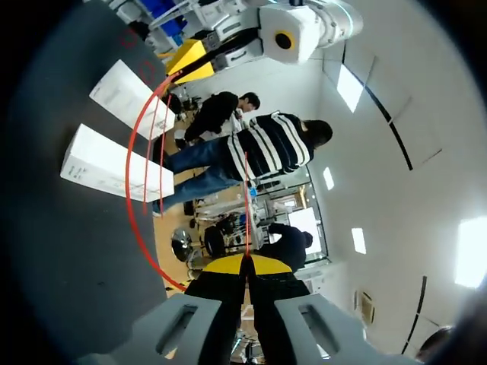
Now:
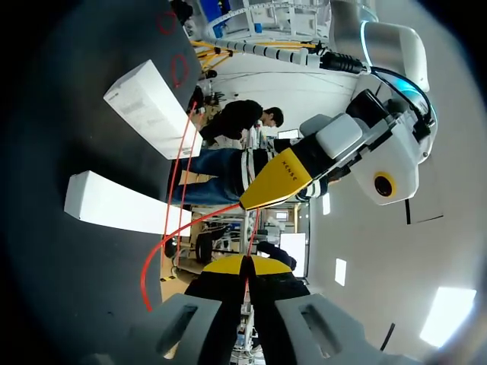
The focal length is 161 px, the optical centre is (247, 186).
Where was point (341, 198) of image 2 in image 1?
[339, 167]
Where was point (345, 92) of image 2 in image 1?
[316, 63]
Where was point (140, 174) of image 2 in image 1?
hidden
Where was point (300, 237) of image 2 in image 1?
[309, 212]
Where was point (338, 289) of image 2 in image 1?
[361, 258]
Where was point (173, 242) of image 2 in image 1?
[184, 245]
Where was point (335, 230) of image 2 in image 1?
[343, 201]
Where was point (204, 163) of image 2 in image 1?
[192, 157]
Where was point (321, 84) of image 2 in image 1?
hidden
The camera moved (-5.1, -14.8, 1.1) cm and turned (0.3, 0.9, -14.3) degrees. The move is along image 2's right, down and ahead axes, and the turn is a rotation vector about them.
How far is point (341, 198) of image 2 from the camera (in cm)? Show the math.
Match in image 1: (339, 167)
Lens distortion: too large to triangulate
Depth ≈ 322.7 cm
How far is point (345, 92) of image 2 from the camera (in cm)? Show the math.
Match in image 1: (316, 63)
Lens distortion: too large to triangulate
Depth ≈ 219.4 cm
